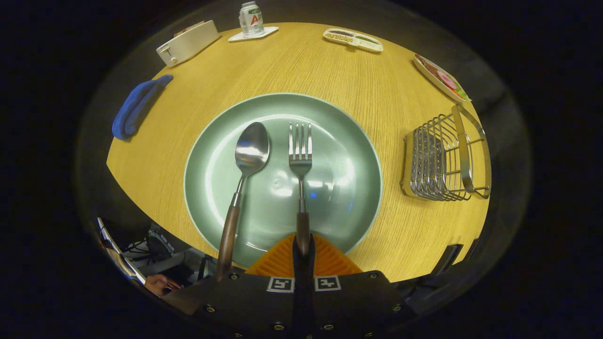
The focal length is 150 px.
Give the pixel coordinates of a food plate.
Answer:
(440, 77)

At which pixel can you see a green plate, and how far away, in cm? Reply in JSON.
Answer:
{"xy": [211, 141], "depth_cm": 15.7}

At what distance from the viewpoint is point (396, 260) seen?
0.509 ft

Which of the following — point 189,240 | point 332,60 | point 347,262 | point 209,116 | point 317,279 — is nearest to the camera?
point 317,279

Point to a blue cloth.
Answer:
(134,108)

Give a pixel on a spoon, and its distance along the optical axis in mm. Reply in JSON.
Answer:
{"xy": [250, 150], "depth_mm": 162}

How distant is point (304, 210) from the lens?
5.69 inches

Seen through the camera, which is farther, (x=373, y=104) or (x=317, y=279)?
(x=373, y=104)

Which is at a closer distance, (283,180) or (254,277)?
(254,277)

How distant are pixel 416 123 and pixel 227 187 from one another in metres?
0.291

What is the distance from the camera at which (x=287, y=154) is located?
17.2 cm

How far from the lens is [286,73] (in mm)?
203

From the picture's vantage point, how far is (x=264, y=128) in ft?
0.550

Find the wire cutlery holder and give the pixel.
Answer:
(443, 160)

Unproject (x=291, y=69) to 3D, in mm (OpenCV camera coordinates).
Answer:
(-23, -208, 204)

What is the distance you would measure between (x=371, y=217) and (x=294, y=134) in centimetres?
13.3

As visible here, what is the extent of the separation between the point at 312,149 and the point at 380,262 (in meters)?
0.189

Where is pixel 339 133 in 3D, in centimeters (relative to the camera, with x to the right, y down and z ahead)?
(3.9, -5.7, 16.9)

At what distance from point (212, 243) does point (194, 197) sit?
61mm

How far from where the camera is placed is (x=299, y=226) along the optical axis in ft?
0.433

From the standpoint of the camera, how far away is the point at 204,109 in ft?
0.620

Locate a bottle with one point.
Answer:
[250,19]

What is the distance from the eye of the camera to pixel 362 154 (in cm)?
15.9
